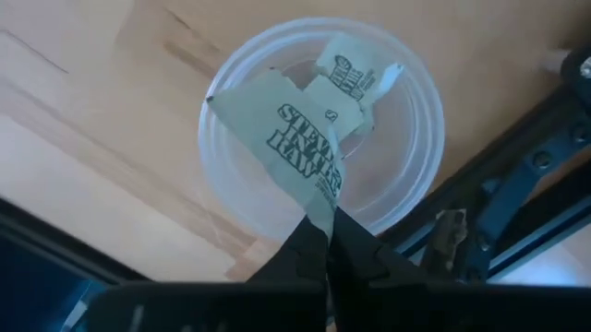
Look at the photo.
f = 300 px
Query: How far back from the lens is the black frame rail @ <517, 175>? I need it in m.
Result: 0.158 metres
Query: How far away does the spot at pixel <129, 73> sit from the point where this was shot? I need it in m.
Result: 0.169 metres
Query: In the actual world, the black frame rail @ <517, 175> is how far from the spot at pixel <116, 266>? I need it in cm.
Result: 27.4 centimetres
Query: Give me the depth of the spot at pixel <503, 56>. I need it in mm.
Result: 157 millimetres
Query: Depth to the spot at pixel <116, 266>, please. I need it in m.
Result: 0.228 metres
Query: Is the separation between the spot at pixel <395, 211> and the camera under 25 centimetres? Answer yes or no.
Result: Yes
